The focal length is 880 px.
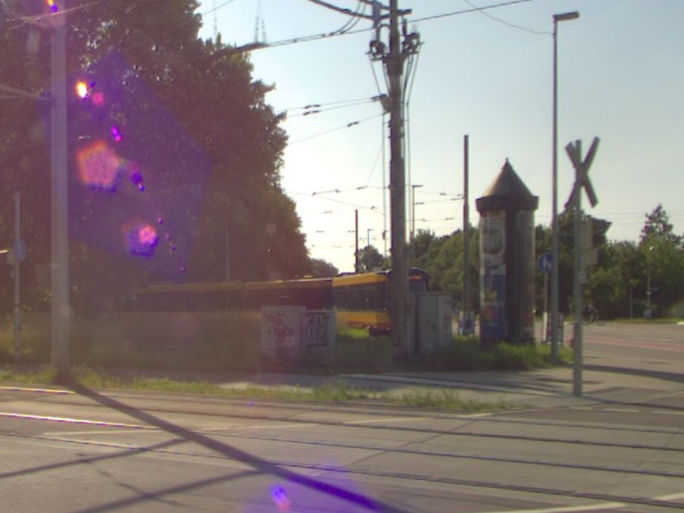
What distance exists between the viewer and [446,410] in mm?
14019

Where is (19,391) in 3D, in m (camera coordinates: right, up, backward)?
(-6.08, -2.43, -15.89)

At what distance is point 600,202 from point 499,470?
8723 mm

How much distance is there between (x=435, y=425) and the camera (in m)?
12.3

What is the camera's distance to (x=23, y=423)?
38.0ft

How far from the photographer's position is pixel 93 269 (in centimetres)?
4434

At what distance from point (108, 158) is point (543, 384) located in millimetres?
26647

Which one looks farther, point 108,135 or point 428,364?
point 108,135

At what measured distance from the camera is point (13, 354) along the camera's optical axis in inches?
908

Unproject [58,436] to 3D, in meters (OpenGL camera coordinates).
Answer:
(-3.56, -2.17, -10.64)

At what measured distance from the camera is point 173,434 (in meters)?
11.0

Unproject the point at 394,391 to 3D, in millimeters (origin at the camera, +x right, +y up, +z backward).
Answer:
(942, -2438, -16854)

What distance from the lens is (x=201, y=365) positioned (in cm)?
2090

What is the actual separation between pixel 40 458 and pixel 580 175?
11536 mm

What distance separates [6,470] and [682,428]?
8.75 metres

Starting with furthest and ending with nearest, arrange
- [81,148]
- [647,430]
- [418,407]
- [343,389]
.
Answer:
[81,148], [343,389], [418,407], [647,430]

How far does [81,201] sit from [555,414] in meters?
33.5

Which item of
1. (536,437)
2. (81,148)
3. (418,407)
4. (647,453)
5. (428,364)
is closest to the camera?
(647,453)

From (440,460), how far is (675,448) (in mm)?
2944

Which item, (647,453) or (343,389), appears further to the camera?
(343,389)

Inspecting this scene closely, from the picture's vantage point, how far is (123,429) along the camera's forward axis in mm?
11284

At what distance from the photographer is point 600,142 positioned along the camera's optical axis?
663 inches

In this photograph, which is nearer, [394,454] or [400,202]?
[394,454]
